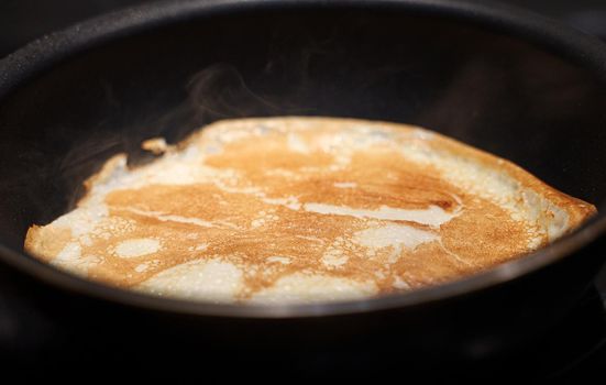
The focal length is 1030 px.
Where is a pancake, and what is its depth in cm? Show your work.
Location: (303, 213)
Endpoints: (30, 231), (588, 205)
Apparent size = sqrt((588 - 30)^2 + (231 - 205)^2) = 559 px
True size: about 21.5 cm
Distance from the camera = focal length * true size / apparent size = 1030 * 21.5 / 559 = 39.6 cm
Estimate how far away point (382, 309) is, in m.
0.277
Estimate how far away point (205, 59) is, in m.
0.449
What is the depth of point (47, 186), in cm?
40.7
